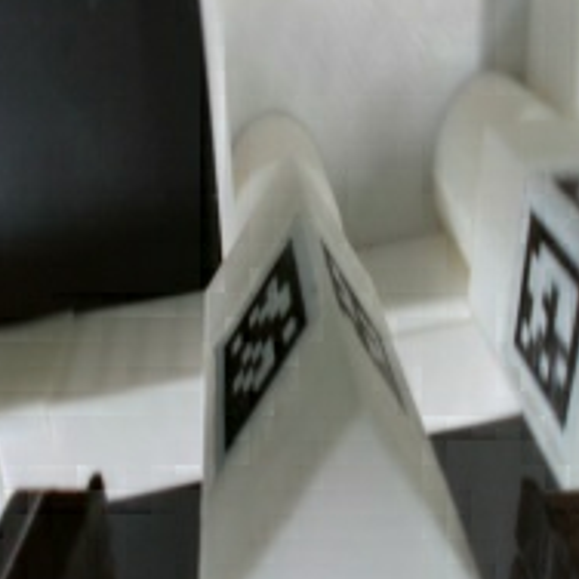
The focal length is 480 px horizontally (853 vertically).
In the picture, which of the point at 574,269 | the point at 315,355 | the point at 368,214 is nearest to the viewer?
the point at 315,355

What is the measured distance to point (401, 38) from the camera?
0.144 meters

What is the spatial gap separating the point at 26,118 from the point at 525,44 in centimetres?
14.8

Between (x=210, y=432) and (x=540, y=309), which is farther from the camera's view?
(x=540, y=309)

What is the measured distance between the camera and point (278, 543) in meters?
0.065

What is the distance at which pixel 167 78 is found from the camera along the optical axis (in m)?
0.139

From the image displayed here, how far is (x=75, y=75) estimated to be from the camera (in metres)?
0.135

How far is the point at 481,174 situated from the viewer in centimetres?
13.1

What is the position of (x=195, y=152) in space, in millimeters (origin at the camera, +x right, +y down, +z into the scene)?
(-28, -23, 146)

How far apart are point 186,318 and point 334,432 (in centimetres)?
9.1

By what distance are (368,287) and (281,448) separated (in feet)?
0.169

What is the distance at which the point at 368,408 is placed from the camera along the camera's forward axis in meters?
0.064

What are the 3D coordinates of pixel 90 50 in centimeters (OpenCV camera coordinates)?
(-5.6, -3.8, 13.4)

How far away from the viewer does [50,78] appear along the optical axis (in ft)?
0.441

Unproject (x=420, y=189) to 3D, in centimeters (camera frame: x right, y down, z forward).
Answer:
(4.2, -1.8, 15.8)

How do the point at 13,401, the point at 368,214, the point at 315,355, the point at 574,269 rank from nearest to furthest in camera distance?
1. the point at 315,355
2. the point at 574,269
3. the point at 13,401
4. the point at 368,214

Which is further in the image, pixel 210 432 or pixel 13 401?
pixel 13 401

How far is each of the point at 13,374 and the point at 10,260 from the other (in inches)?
0.86

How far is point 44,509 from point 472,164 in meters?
0.113

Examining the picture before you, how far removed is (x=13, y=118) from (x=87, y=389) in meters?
0.049

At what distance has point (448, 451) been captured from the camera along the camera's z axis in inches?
7.60

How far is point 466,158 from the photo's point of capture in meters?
0.138
